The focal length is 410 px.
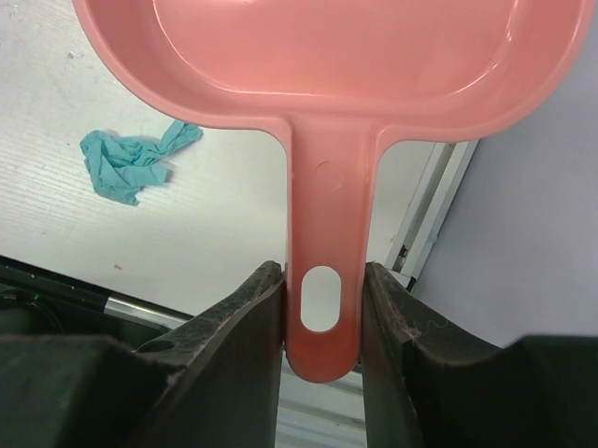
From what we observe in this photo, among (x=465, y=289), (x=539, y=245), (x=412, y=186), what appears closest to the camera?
(x=539, y=245)

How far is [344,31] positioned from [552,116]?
210 mm

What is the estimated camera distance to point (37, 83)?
28.7 cm

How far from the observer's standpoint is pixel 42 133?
293 millimetres

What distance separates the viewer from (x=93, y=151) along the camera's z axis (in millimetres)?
284

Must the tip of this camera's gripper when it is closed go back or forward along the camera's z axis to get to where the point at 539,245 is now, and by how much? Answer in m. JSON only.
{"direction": "forward", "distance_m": 0.087}

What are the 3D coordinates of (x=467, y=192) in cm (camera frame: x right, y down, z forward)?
(14.5, -2.7, 33.7)

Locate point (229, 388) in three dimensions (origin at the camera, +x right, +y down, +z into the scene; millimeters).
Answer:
(-12, 30, 74)

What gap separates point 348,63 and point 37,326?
275mm

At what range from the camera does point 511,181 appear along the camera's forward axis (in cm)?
28.4

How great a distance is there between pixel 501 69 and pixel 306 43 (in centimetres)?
6.2

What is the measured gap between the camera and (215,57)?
5.02 inches

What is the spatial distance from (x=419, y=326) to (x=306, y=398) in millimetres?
287

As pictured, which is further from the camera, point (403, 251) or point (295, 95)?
point (403, 251)

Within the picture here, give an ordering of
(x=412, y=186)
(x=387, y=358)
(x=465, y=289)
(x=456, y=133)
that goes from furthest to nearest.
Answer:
(x=412, y=186)
(x=465, y=289)
(x=456, y=133)
(x=387, y=358)

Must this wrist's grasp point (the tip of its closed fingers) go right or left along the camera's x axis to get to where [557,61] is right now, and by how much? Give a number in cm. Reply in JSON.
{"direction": "right", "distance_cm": 6.3}

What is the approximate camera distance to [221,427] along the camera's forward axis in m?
0.070

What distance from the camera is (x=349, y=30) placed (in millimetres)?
125

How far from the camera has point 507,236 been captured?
26.9 centimetres

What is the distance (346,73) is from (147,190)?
21.8 cm

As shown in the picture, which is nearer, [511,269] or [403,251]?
[511,269]

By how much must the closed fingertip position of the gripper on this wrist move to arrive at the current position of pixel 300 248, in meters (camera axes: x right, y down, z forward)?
(-0.008, -0.011, -0.031)

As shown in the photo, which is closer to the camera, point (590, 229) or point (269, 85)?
point (269, 85)

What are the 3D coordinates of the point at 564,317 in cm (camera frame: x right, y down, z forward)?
(14.0, 4.9, 20.2)

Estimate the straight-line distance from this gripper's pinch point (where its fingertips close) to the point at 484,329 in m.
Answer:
0.172

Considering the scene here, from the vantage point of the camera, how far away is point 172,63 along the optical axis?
12.6cm

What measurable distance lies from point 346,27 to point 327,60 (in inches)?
0.44
